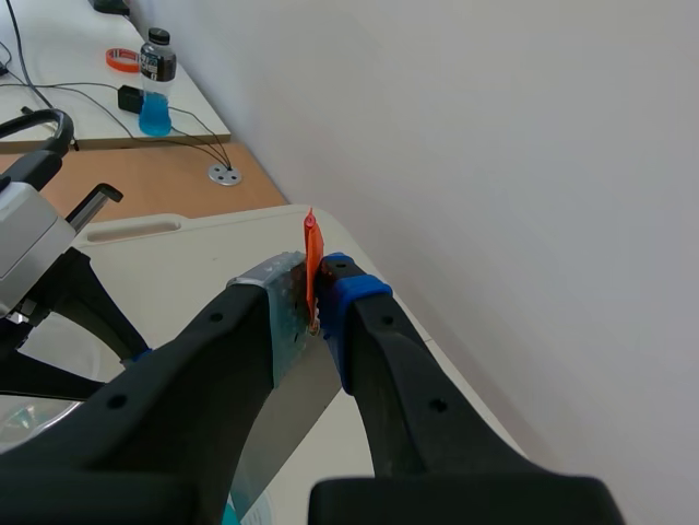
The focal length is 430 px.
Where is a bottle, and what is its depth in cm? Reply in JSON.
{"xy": [158, 60], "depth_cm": 84.6}
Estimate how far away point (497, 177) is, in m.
0.571
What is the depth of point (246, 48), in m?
0.968
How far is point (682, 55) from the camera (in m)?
0.397
